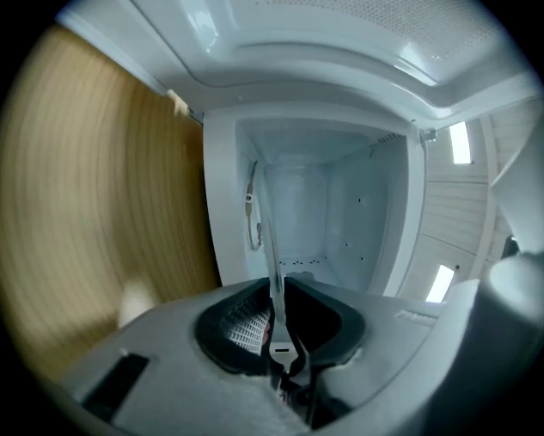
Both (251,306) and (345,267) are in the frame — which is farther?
(345,267)

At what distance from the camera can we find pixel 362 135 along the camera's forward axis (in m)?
0.100

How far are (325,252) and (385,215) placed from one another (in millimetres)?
234

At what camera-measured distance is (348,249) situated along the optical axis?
234 mm

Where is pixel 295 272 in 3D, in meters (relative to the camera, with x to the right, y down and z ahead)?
(0.062, 0.145, 0.329)

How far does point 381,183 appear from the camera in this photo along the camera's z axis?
5.37 inches

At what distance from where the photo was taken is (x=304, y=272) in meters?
0.328

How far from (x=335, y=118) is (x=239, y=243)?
5.16 inches

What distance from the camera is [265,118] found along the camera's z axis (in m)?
0.086

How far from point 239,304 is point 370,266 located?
0.624 ft

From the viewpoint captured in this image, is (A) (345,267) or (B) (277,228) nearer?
(A) (345,267)

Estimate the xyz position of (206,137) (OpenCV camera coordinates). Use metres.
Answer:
(-0.053, -0.065, 0.088)

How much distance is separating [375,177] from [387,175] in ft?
0.075

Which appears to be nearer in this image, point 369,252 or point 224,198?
point 224,198

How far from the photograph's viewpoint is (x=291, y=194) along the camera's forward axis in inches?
13.05

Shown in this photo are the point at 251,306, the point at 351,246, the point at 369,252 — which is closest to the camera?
the point at 251,306

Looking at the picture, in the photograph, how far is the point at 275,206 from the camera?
33.9cm

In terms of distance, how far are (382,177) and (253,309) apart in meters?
0.199

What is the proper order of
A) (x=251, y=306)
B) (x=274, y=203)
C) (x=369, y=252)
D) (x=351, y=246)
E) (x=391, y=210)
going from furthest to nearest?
(x=274, y=203), (x=351, y=246), (x=369, y=252), (x=391, y=210), (x=251, y=306)

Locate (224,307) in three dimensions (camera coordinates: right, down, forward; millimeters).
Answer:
(-26, 50, 62)

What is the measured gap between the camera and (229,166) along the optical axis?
9.5 centimetres

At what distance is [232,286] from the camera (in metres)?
0.087

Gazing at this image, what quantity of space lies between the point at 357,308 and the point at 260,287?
6.6 centimetres
